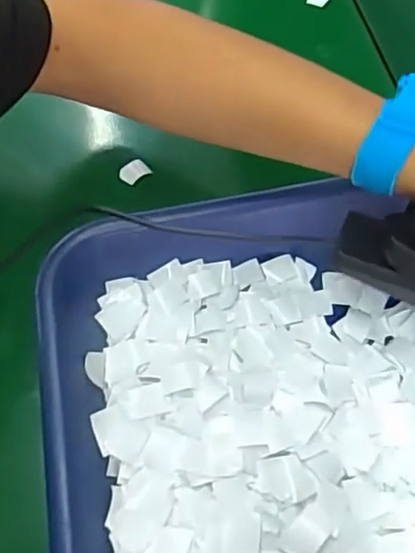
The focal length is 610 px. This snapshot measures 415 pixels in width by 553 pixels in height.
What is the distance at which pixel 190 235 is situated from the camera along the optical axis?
0.35m

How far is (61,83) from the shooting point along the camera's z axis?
1.019 feet

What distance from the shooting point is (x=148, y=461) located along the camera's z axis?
0.30 metres

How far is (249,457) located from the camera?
0.30 m

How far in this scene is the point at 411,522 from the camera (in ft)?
0.94

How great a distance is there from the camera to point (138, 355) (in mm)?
331

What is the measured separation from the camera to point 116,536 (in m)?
0.29

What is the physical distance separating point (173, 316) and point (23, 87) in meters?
0.14

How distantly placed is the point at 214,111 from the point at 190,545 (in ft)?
0.65

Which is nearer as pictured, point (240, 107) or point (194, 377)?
point (240, 107)

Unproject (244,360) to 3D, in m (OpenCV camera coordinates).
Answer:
(0.020, 0.043, 0.329)

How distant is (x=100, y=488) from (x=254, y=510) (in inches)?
2.78

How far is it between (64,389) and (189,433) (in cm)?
6.3

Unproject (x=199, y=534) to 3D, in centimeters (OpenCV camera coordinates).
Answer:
(-0.3, 11.3, 29.1)

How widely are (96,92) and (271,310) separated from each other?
151 millimetres

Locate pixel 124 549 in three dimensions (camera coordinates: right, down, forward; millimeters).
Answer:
(-35, 116, 286)

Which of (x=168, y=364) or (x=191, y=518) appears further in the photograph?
(x=168, y=364)

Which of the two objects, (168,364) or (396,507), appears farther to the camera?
(168,364)

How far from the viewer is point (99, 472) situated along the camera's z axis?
30.0 cm

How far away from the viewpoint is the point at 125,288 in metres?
0.35

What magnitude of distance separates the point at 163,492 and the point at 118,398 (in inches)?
1.90
